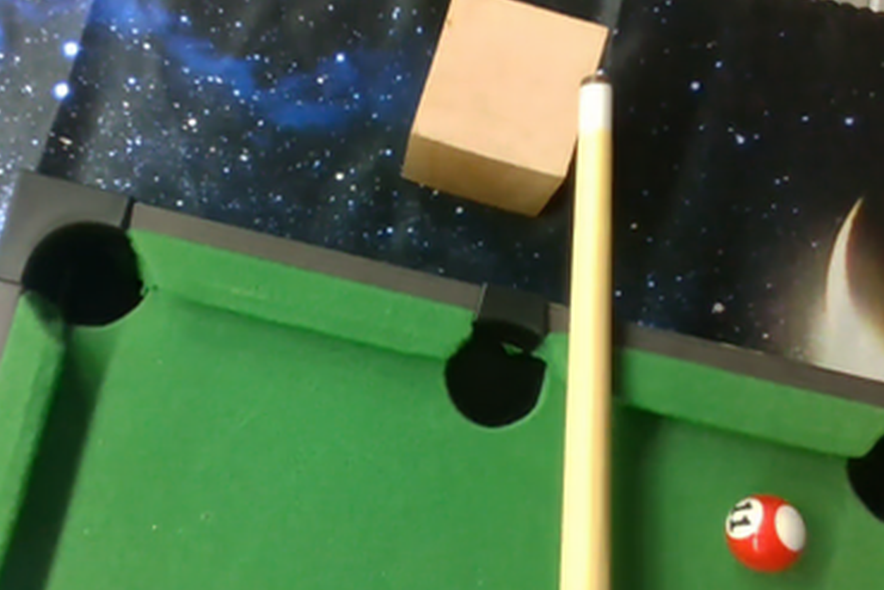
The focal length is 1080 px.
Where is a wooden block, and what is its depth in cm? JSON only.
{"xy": [517, 53], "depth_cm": 38.6}
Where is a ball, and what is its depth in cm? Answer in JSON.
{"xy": [768, 531], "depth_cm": 34.8}
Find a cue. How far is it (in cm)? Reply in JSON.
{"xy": [586, 438], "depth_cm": 34.5}
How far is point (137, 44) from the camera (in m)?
0.441
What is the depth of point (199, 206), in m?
0.433
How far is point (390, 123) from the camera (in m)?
0.441
